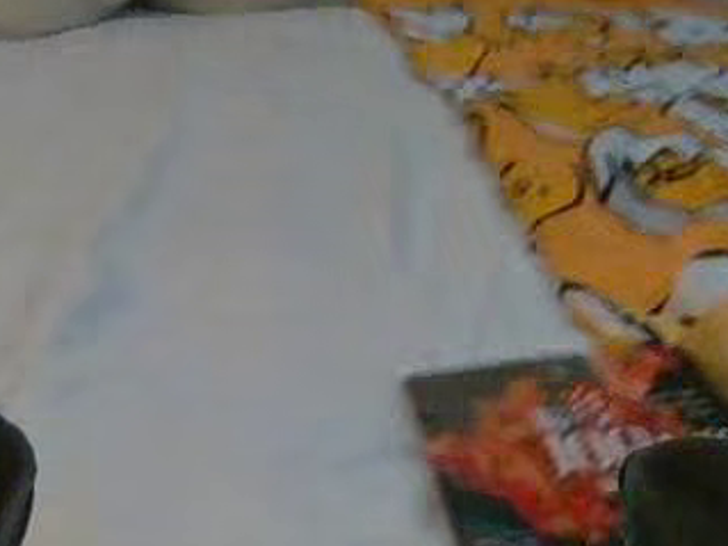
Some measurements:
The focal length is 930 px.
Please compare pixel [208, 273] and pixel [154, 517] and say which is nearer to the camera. pixel [154, 517]
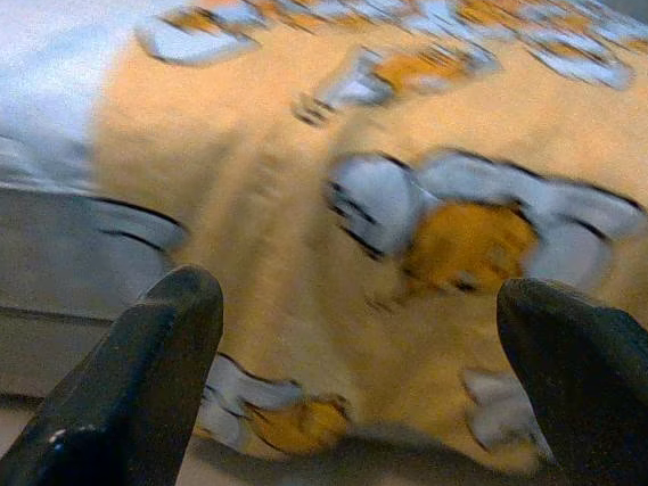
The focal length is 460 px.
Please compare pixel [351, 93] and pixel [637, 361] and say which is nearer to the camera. pixel [637, 361]
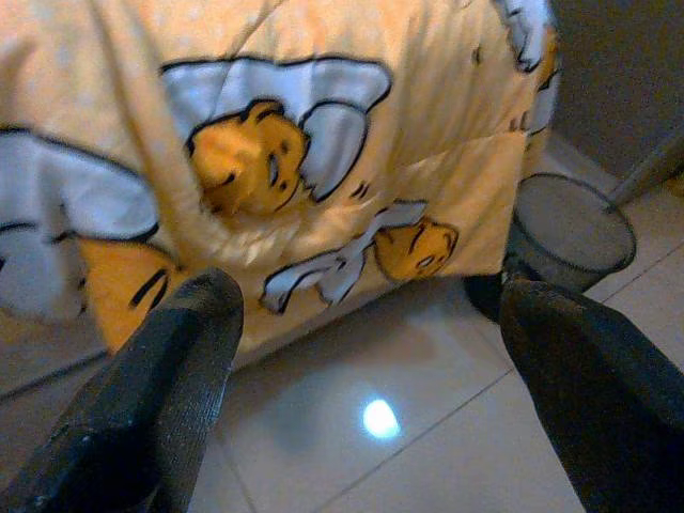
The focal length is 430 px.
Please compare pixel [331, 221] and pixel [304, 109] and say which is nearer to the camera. pixel [304, 109]
